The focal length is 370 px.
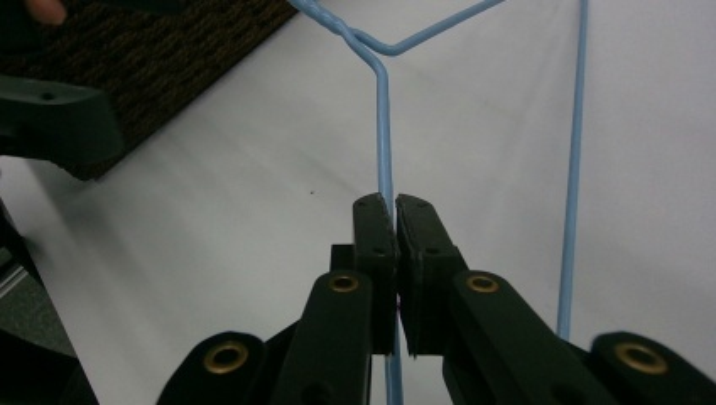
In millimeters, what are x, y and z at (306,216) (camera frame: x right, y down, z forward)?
(-31, 9, 223)

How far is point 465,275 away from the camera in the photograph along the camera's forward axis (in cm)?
6.8

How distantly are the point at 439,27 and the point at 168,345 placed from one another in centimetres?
27.3

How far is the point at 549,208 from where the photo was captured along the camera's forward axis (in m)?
0.190

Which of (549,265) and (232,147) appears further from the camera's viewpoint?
(232,147)

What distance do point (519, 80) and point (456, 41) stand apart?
2.20 inches

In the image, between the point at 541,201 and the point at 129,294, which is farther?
the point at 129,294

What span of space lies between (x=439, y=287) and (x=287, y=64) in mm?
262

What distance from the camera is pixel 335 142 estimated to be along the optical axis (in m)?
0.244

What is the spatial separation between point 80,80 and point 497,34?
0.279 meters

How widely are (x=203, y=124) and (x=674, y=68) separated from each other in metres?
0.309

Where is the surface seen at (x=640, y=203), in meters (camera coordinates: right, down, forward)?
(0.140, 0.001, 0.180)

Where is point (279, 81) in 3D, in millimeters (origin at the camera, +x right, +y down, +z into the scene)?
(-60, -93, 283)

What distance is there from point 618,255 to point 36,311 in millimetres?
1352

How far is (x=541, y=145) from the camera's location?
8.15 inches

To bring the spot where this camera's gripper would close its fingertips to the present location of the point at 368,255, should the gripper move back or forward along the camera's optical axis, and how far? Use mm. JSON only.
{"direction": "back", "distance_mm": 40}

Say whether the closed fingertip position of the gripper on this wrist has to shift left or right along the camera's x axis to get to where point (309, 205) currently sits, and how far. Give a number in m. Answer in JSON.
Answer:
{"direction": "left", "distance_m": 0.038}

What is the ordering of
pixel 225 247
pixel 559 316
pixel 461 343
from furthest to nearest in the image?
pixel 225 247, pixel 559 316, pixel 461 343

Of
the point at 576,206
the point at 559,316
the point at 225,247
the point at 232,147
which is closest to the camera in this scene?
the point at 559,316

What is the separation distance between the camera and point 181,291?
0.220 metres

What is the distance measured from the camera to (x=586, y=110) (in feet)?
0.690

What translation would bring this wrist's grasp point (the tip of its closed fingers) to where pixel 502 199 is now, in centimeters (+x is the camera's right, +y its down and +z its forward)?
(7.0, -0.8, 8.6)

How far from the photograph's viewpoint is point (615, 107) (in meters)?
0.207

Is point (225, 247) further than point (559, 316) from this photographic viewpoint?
Yes

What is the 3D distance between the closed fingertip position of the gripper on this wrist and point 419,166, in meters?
0.115

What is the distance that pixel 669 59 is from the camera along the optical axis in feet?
0.697

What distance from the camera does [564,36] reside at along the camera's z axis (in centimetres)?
23.8
